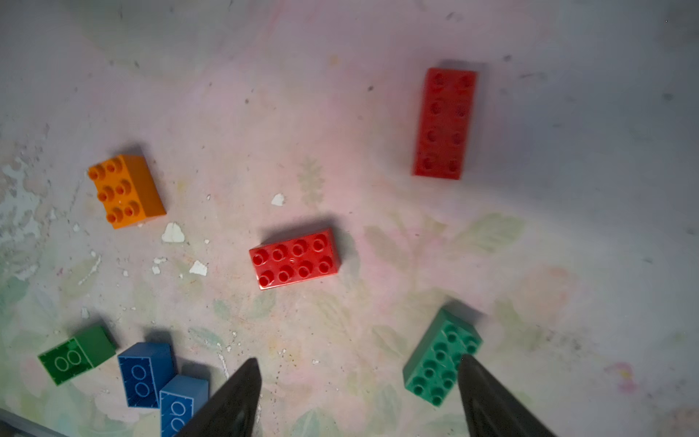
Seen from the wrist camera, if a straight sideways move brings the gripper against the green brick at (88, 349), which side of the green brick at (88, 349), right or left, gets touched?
Right
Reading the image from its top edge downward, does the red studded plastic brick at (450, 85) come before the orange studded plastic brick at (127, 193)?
Yes
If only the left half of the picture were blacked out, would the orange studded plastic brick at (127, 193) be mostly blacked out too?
Yes
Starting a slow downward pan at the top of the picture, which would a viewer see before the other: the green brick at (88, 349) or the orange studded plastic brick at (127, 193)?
The orange studded plastic brick
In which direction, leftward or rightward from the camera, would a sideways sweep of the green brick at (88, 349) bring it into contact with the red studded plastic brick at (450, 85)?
Rightward
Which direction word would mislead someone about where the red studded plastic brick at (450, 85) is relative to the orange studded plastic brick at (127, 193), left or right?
Left
